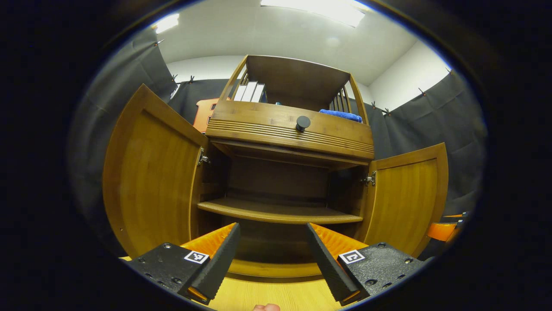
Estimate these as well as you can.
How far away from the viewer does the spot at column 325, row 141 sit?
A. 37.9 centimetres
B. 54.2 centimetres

A. 37.9 centimetres

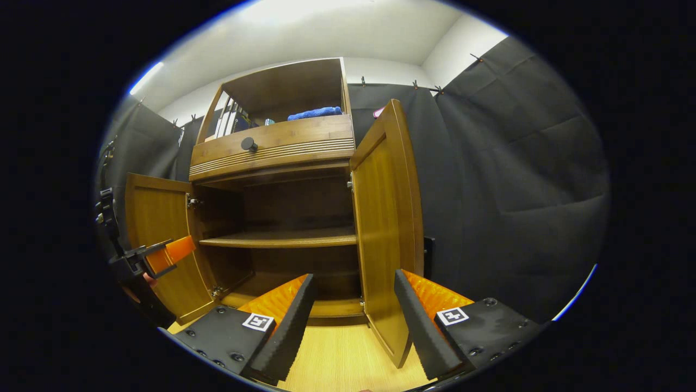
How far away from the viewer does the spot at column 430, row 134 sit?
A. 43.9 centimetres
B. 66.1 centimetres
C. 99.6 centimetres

C. 99.6 centimetres

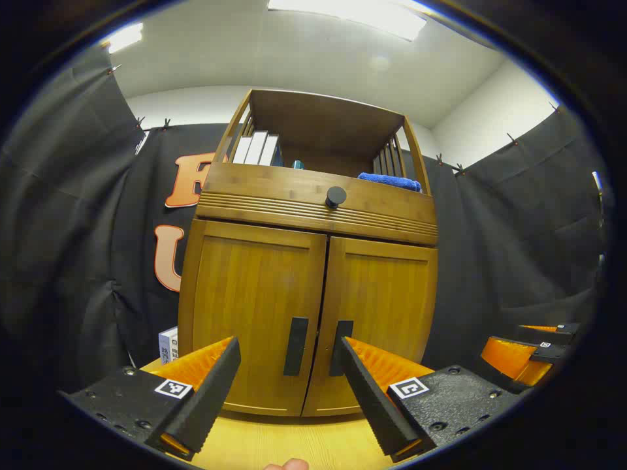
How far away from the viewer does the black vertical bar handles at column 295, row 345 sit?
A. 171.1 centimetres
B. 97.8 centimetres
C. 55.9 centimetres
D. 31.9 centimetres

D. 31.9 centimetres

